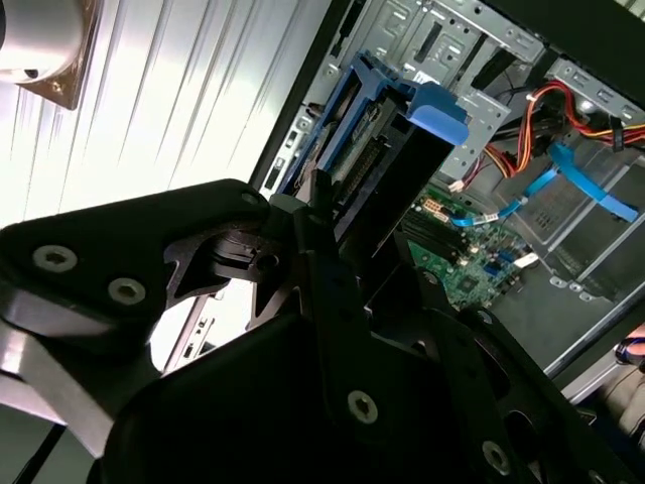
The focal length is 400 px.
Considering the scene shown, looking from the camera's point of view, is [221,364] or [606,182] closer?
[221,364]

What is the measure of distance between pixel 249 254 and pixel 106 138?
0.437 meters

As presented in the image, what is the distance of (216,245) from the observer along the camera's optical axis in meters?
0.106

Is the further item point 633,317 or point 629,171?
point 629,171

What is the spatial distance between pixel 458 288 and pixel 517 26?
0.344 meters

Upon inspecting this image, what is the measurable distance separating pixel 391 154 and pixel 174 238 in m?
0.074

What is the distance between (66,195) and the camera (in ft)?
1.639

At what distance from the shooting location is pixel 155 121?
1.477 ft

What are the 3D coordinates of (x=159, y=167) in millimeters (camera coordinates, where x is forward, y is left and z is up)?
(477, 194, 87)

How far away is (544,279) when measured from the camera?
463mm

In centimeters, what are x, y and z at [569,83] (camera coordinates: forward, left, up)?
(26.0, -16.4, 10.4)

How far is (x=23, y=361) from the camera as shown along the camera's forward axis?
0.227 feet

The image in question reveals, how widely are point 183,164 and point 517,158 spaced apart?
36.6 centimetres

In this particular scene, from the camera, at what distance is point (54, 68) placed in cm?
39.9

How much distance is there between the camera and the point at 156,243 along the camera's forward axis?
8.1 cm

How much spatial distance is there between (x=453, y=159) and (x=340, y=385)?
0.842 ft

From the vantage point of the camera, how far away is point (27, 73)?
1.293ft

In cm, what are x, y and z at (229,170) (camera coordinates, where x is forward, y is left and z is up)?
(47.7, 11.0, 8.3)

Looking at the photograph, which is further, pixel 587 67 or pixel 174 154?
pixel 174 154

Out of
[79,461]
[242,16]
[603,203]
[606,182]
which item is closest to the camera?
[603,203]

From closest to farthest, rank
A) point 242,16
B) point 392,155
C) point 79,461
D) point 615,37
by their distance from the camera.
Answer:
point 392,155
point 615,37
point 242,16
point 79,461

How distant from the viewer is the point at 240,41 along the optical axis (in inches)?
16.09

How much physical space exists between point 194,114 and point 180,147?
0.044m
